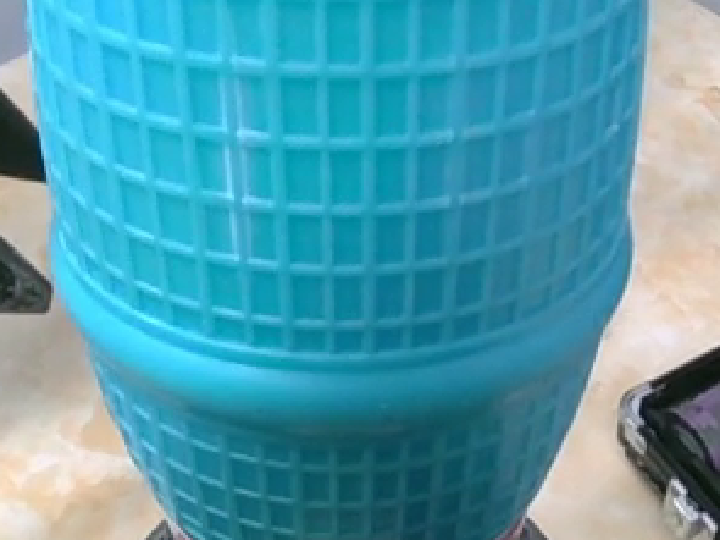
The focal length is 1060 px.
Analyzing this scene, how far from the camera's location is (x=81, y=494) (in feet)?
1.616

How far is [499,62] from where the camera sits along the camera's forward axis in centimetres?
6.3

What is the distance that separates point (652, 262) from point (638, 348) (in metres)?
0.058

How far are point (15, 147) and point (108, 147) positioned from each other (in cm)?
39.6

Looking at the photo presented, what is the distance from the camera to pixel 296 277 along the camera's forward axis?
68 mm

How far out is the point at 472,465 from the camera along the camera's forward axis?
81 mm

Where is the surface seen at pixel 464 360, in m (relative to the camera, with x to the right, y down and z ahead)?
(0.007, 0.006, 0.073)

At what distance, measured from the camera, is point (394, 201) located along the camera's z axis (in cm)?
6.5

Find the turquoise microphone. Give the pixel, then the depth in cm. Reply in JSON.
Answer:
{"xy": [335, 152], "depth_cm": 6.4}

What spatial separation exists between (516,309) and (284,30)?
25 millimetres

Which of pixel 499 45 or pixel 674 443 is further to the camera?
pixel 674 443

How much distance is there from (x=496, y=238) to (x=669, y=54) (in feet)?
2.100

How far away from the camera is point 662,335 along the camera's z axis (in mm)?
518

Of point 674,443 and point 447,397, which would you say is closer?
point 447,397

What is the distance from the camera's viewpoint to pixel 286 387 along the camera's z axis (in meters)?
0.072

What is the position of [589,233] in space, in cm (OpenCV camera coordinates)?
(1.6, -0.2, 7.5)

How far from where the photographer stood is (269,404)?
2.85 inches
